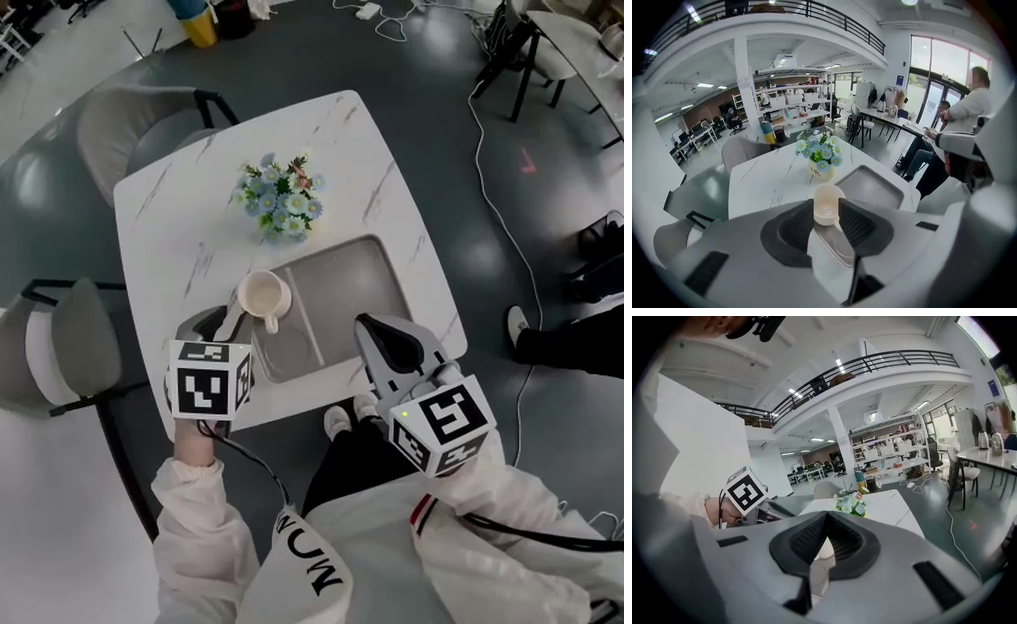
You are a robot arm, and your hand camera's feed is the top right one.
i need the depth for the point at (869,140)
Answer in a sentence.
Answer:
The point at (869,140) lies at roughly 2.11 m from the camera.
Depth of the point at (895,100) from the viewer? Answer in a sentence.
Answer:
The point at (895,100) has a depth from the camera of 3.04 m.
Find the distance between the point at (750,94) and the camera. Answer in a sentence.
Answer:
The point at (750,94) is at a depth of 1.23 m.
Find the real distance, not the image one, between the point at (808,100) and the point at (850,83). Answer in a sentence.
Answer:
From the point at (808,100) to the point at (850,83) it is 4.31 m.
Checking: how far is the point at (895,119) from my camera right now? Answer in a sentence.
Answer:
Along the camera's viewing axis, the point at (895,119) is 1.18 m out.
